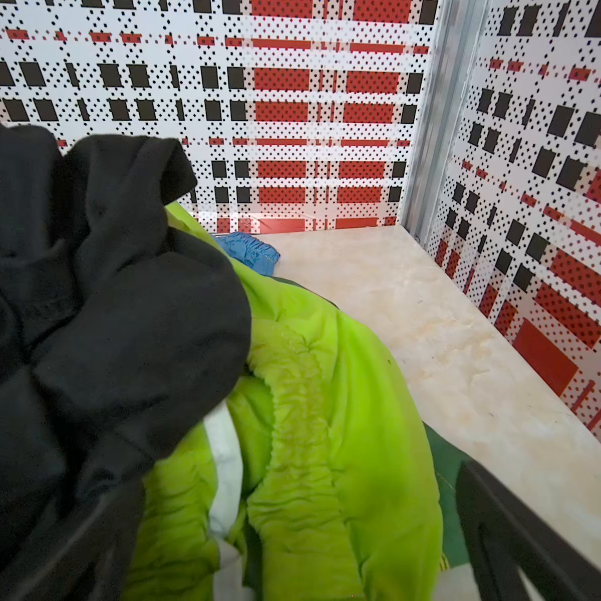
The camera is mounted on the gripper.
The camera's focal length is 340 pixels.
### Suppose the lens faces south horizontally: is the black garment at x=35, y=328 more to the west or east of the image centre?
East

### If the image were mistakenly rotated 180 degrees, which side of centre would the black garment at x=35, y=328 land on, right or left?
Right

